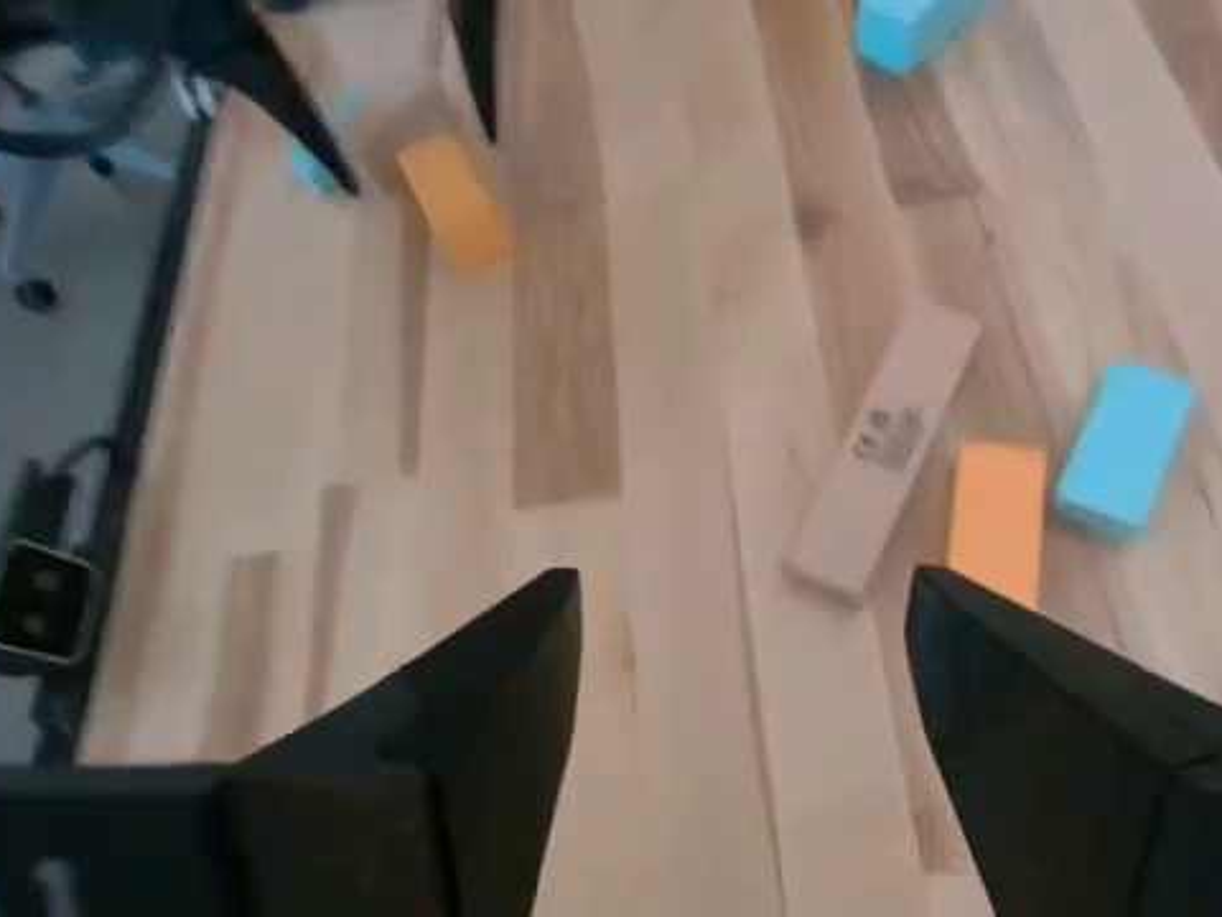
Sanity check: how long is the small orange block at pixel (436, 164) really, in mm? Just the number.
65

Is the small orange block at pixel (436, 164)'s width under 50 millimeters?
Yep

